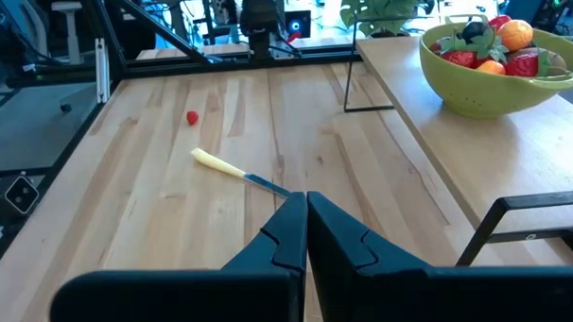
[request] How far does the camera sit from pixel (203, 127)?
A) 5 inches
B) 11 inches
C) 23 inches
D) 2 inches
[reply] C) 23 inches
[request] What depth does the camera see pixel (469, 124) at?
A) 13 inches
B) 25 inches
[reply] A) 13 inches
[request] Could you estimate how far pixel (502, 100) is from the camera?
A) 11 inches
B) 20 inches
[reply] A) 11 inches
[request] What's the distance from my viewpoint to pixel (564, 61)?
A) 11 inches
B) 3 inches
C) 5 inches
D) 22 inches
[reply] A) 11 inches
